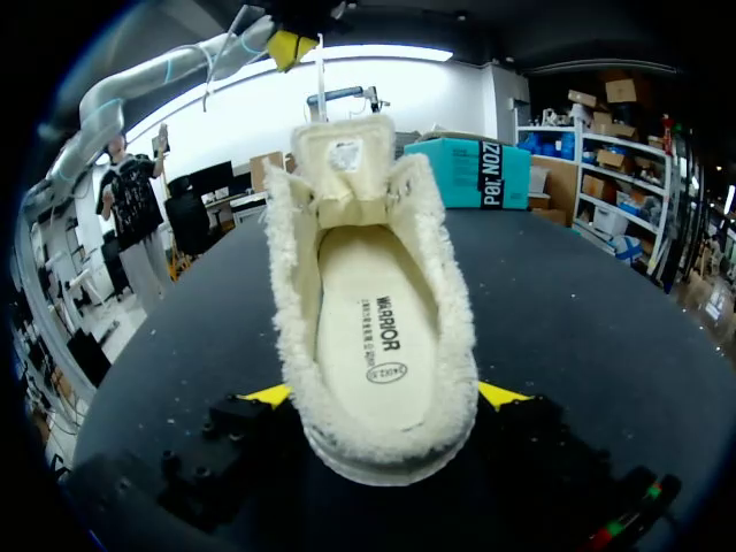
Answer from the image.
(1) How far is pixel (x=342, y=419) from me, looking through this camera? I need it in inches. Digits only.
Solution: 2.5
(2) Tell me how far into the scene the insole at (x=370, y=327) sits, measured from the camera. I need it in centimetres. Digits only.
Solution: 11.9
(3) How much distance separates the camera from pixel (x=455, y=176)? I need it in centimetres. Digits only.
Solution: 41.9
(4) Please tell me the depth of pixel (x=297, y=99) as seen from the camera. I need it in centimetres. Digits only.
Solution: 218.3
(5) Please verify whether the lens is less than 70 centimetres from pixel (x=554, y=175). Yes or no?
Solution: no
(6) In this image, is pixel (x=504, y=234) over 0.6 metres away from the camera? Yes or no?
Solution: no
